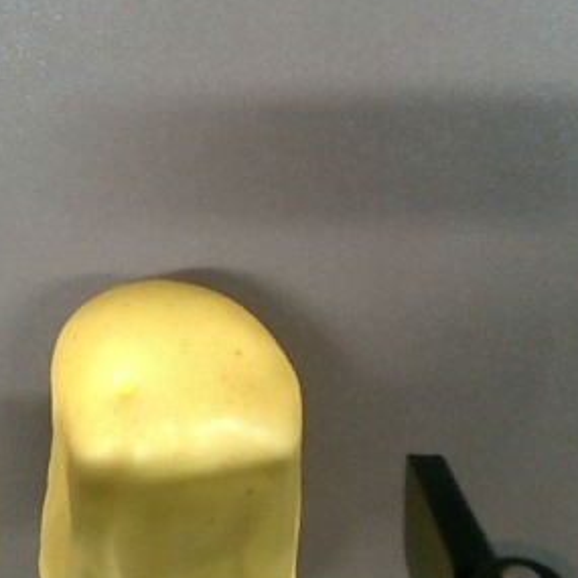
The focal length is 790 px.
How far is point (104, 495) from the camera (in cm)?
15.2
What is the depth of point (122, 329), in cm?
15.9
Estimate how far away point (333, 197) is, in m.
0.18
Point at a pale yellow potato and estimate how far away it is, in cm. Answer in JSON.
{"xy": [173, 497], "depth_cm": 15.3}
